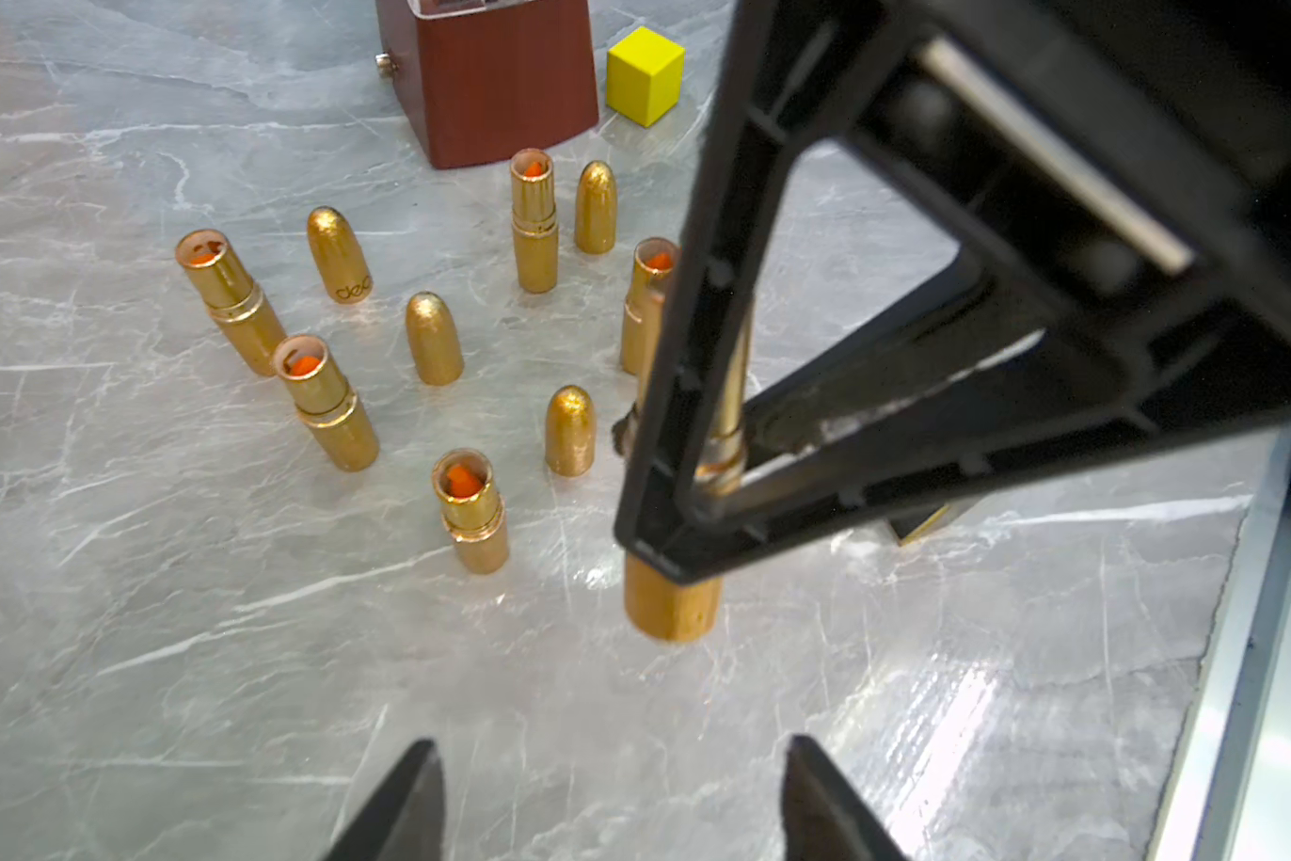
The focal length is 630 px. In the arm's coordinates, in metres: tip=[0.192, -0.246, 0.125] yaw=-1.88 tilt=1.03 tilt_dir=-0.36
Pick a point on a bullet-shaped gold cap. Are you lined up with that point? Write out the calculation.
Bullet-shaped gold cap: at (431, 331)
Spot straight below the gripper: (583, 803)
Offset right in the picture ≈ -0.061 m
Offset up in the picture ≈ 0.140 m
Picture right, in the arm's axes = (cos(yaw), sin(yaw)) = (cos(-1.88), sin(-1.88)) = (-0.304, -0.953)
Picture up, in the arm's axes = (-sin(yaw), cos(yaw)) = (0.953, -0.304)
Move = offset right × picture right + offset up × picture up = -0.061 × (-0.304, -0.953) + 0.140 × (0.953, -0.304) = (0.152, 0.016) m
Target = tip + move = (0.192, -0.246) + (0.152, 0.016) = (0.344, -0.230) m
Length of the move = √(0.152² + 0.016²) = 0.153 m
Lined up (within 0.02 m)? 0.153 ≥ 0.02, so no
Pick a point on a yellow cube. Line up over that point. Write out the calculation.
Yellow cube: at (645, 72)
Spot straight below the gripper: (583, 803)
Offset right in the picture ≈ 0.022 m
Offset up in the picture ≈ 0.297 m
Picture right, in the arm's axes = (cos(yaw), sin(yaw)) = (cos(-1.88), sin(-1.88)) = (-0.304, -0.953)
Picture up, in the arm's axes = (-sin(yaw), cos(yaw)) = (0.953, -0.304)
Move = offset right × picture right + offset up × picture up = 0.022 × (-0.304, -0.953) + 0.297 × (0.953, -0.304) = (0.276, -0.111) m
Target = tip + move = (0.192, -0.246) + (0.276, -0.111) = (0.468, -0.357) m
Length of the move = √(0.276² + (-0.111)²) = 0.297 m
Lined up before moving (within 0.02 m)? 0.297 ≥ 0.02, so no
